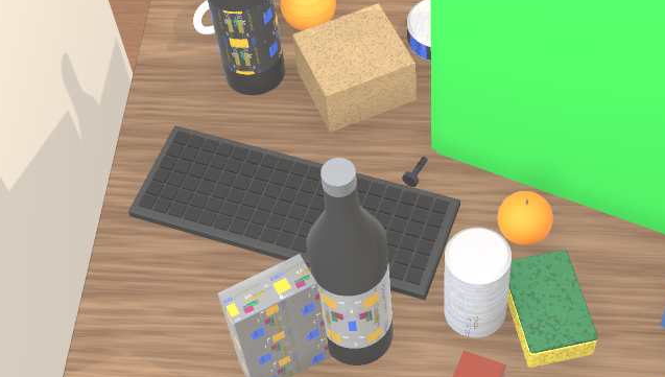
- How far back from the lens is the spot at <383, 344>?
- 1.23 meters
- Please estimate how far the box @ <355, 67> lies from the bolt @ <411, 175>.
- 0.15 meters
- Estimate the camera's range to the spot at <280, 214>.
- 1.34 meters
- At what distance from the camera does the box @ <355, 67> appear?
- 1.38 meters
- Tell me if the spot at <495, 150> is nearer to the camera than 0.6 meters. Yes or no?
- no
